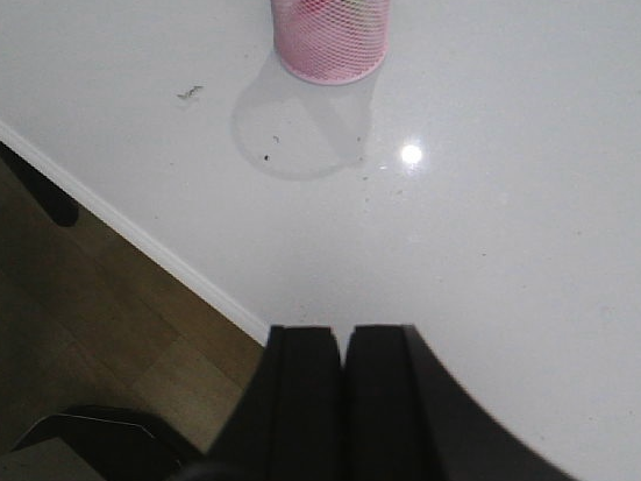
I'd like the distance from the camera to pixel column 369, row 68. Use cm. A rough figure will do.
about 39 cm
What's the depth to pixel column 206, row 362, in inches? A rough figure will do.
about 44 in
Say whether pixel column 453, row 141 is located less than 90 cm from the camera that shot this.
yes
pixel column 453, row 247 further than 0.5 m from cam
no
